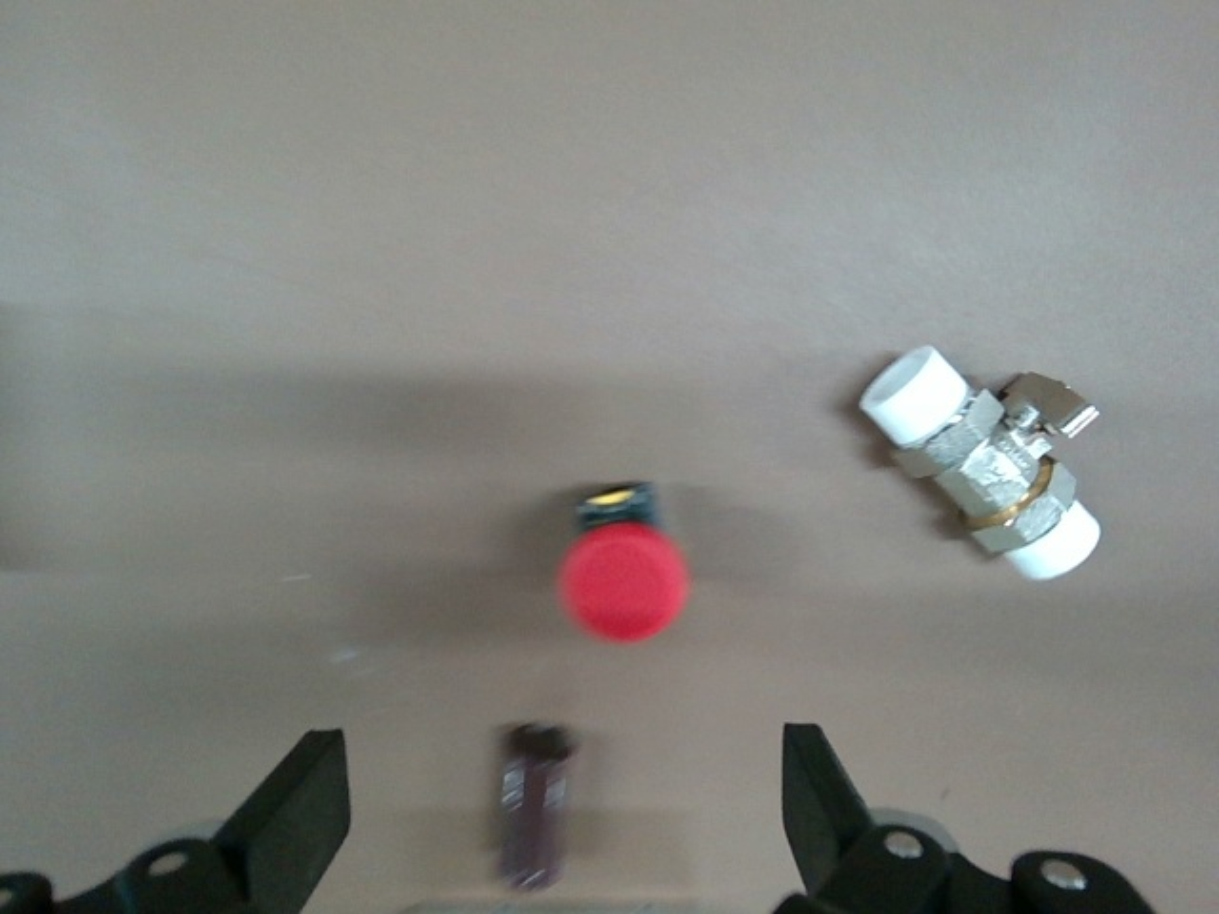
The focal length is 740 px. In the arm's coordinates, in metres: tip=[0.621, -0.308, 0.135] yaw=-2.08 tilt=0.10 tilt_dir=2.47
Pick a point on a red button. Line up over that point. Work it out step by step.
Red button: pixel (623, 577)
Spot straight below the gripper: (585, 624)
Gap right in the image: about 0.012 m
Gap up in the image: about 0.016 m
Image right, in the arm's axes = (cos(yaw), sin(yaw)) = (cos(-2.08), sin(-2.08)) = (-0.487, -0.873)
Image up, in the arm's axes = (-sin(yaw), cos(yaw)) = (0.873, -0.487)
Move = gap right * image right + gap up * image up = 0.012 * (-0.487, -0.873) + 0.016 * (0.873, -0.487) = (0.008, -0.018) m
New position = tip + move = (0.621, -0.308) + (0.008, -0.018) = (0.629, -0.326) m
Length of the move = sqrt(0.008^2 + (-0.018)^2) = 0.01970 m
Lined up before the move (within 0.02 m)? 0.01970 < 0.02, so yes
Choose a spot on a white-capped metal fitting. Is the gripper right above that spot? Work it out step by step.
White-capped metal fitting: pixel (979, 467)
Spot straight below the gripper: (585, 624)
Gap right in the image: about 0.138 m
Gap up in the image: about 0.040 m
Image right, in the arm's axes = (cos(yaw), sin(yaw)) = (cos(-2.08), sin(-2.08)) = (-0.487, -0.873)
Image up, in the arm's axes = (-sin(yaw), cos(yaw)) = (0.873, -0.487)
Move = gap right * image right + gap up * image up = 0.138 * (-0.487, -0.873) + 0.040 * (0.873, -0.487) = (-0.032, -0.140) m
New position = tip + move = (0.621, -0.308) + (-0.032, -0.140) = (0.589, -0.448) m
Length of the move = sqrt((-0.032)^2 + (-0.140)^2) = 0.144 m
Lined up (within 0.02 m)? 0.144 >= 0.02, so no
